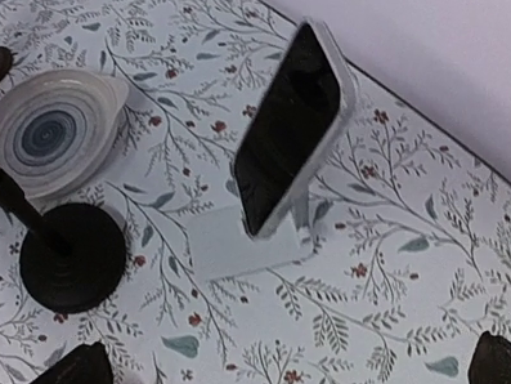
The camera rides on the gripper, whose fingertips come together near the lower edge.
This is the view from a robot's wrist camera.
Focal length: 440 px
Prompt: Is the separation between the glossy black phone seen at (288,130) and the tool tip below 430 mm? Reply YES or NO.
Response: YES

